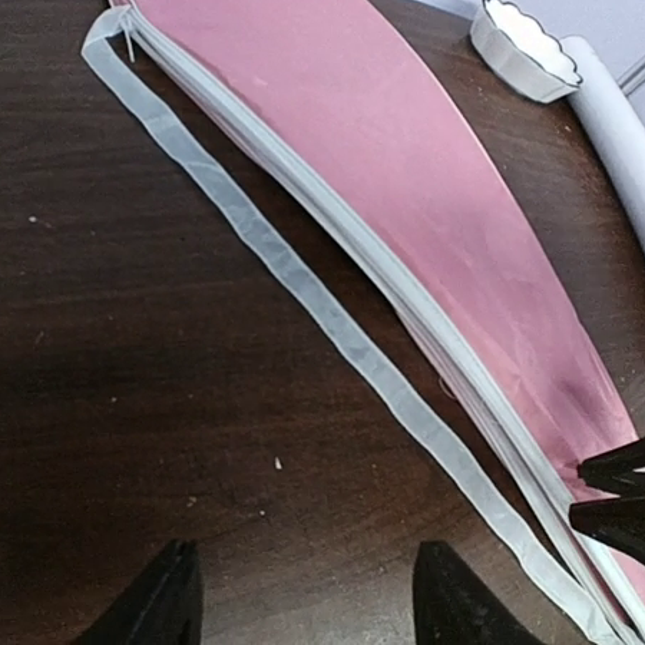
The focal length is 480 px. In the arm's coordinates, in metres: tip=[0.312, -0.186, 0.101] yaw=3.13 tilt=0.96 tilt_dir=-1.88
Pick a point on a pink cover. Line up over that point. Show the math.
Pink cover: at (277, 25)
Where the gripper would land: (216, 553)
Error right in the image ~ 0.003 m
Error up in the image ~ 0.306 m
Image right, in the arm's axes = (cos(yaw), sin(yaw)) = (cos(3.13), sin(3.13)) = (-1.000, 0.012)
Image up, in the arm's axes = (-sin(yaw), cos(yaw)) = (-0.012, -1.000)
Move = error right * image right + error up * image up = 0.003 * (-1.000, 0.012) + 0.306 * (-0.012, -1.000) = (-0.007, -0.306) m
Goal = tip + move = (0.312, -0.186) + (-0.007, -0.306) = (0.305, -0.492) m
Distance to move = sqrt((-0.007)**2 + (-0.306)**2) = 0.306 m
Already lined up (within 0.02 m)? 0.306 >= 0.02, so no
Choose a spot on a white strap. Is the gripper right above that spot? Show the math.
White strap: at (254, 230)
Where the gripper would land: (216, 553)
Error right in the image ~ 0.007 m
Error up in the image ~ 0.148 m
Image right, in the arm's axes = (cos(yaw), sin(yaw)) = (cos(3.13), sin(3.13)) = (-1.000, 0.012)
Image up, in the arm's axes = (-sin(yaw), cos(yaw)) = (-0.012, -1.000)
Move = error right * image right + error up * image up = 0.007 * (-1.000, 0.012) + 0.148 * (-0.012, -1.000) = (-0.009, -0.148) m
Goal = tip + move = (0.312, -0.186) + (-0.009, -0.148) = (0.303, -0.334) m
Distance to move = sqrt((-0.009)**2 + (-0.148)**2) = 0.148 m
Lined up (within 0.02 m)? 0.148 >= 0.02, so no
